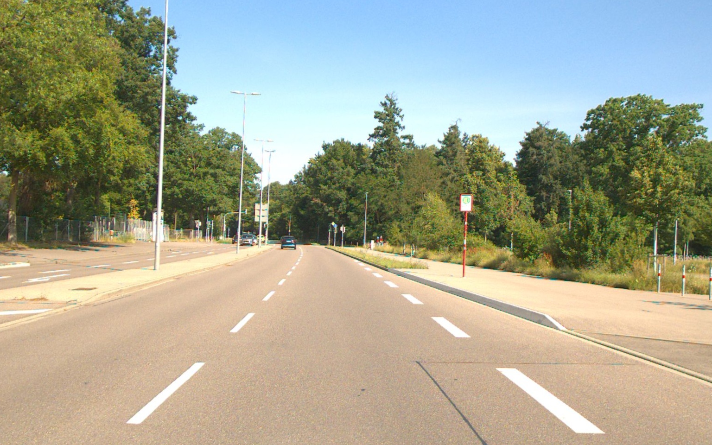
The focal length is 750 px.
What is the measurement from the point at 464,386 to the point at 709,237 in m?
59.5

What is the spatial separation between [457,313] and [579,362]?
20.1 feet

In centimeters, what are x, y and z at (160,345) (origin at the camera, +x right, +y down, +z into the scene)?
(-277, 166, 1060)

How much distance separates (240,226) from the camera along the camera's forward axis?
194 ft

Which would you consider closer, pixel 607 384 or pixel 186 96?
pixel 607 384

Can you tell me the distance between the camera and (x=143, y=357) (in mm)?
9452

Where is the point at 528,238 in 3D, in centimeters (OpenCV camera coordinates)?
(929, 80, 4037)

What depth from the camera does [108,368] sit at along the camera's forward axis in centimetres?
865

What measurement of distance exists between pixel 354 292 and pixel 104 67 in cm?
3546

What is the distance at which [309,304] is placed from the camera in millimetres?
17388

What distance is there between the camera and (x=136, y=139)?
51564 millimetres

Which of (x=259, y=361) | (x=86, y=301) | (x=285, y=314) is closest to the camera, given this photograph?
(x=259, y=361)

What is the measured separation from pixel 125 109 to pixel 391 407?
5358cm

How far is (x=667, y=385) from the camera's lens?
8274mm

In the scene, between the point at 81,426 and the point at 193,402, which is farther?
the point at 193,402

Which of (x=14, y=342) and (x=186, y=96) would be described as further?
(x=186, y=96)

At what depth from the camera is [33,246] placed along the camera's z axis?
52.6 meters

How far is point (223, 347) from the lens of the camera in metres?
10.4

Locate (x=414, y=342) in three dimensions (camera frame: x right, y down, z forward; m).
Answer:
(0.90, 1.74, 11.40)

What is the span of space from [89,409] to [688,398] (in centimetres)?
584

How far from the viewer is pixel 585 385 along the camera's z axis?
8.33 meters

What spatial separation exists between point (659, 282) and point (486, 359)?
18.2 m

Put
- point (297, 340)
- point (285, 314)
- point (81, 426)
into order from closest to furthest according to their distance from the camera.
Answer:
1. point (81, 426)
2. point (297, 340)
3. point (285, 314)
